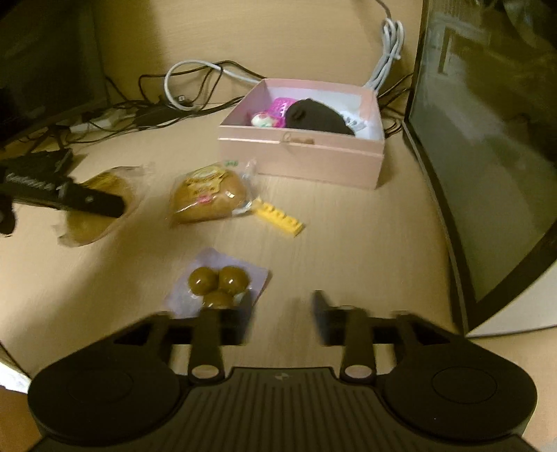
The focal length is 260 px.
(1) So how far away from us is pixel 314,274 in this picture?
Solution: Roughly 243 millimeters from the viewpoint.
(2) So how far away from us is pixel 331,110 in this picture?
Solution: Roughly 318 millimeters from the viewpoint.
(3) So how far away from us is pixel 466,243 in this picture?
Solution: Roughly 203 millimeters from the viewpoint.
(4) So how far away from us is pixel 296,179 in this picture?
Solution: Roughly 326 millimeters from the viewpoint.
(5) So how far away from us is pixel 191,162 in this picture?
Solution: Roughly 359 millimeters from the viewpoint.
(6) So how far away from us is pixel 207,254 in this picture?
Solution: Roughly 260 millimeters from the viewpoint.
